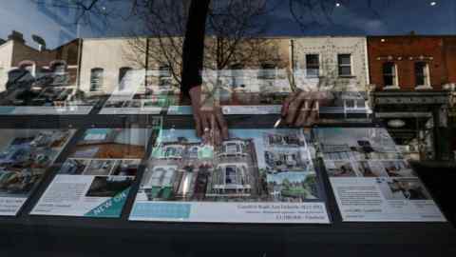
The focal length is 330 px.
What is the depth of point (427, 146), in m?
0.81
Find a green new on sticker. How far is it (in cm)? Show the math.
Location: (110, 207)
Opposite edges: (85, 216), (129, 189)
Size in the image = sqrt((129 - 85)^2 + (216 - 189)^2) = 52 px
Actual size ≈ 11.1 cm
Depth = focal length * actual size / size in the image = 330 * 11.1 / 52 = 70.4 cm
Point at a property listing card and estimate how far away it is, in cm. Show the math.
Location: (232, 179)
Opposite edges: (141, 183), (319, 179)
Size in the image = sqrt((319 - 141)^2 + (183 - 179)^2) = 178 px
Actual size ≈ 41.6 cm
Depth = focal length * actual size / size in the image = 330 * 41.6 / 178 = 77.1 cm
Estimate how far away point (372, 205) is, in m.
0.69
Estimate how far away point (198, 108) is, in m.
0.96
